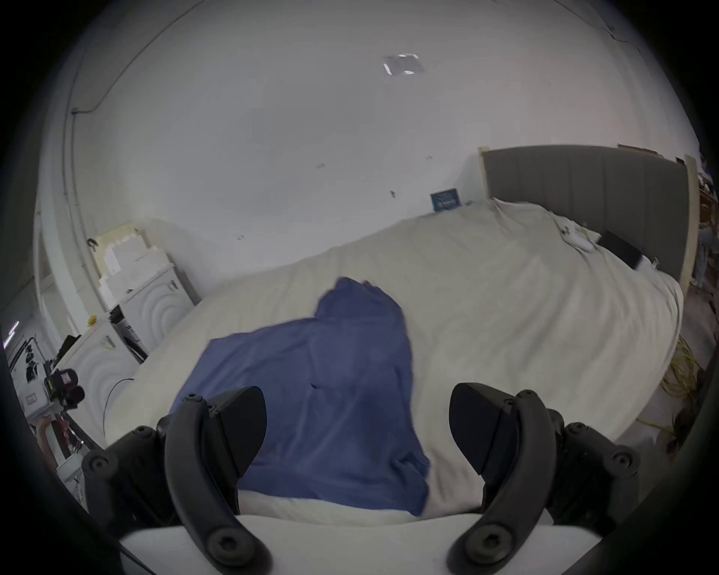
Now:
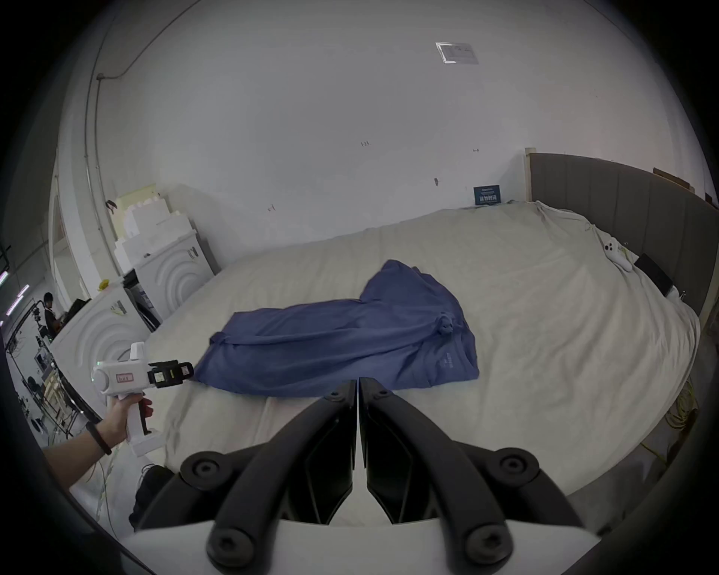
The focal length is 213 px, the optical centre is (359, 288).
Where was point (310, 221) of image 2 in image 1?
[278, 246]
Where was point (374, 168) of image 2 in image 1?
[332, 189]
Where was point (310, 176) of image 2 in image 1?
[273, 203]
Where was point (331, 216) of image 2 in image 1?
[297, 239]
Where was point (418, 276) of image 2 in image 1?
[365, 289]
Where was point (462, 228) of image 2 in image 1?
[417, 237]
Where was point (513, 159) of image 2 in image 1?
[467, 161]
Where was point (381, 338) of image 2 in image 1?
[328, 350]
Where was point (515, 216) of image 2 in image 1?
[470, 217]
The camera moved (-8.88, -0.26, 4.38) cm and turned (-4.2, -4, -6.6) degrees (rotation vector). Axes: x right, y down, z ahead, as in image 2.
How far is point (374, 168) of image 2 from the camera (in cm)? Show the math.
Same point in image 1: (332, 189)
Lens distortion: too large to triangulate
Depth ≈ 104.5 cm
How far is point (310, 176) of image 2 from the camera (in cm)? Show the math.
Same point in image 1: (273, 203)
Lens distortion: too large to triangulate
Depth ≈ 108.6 cm
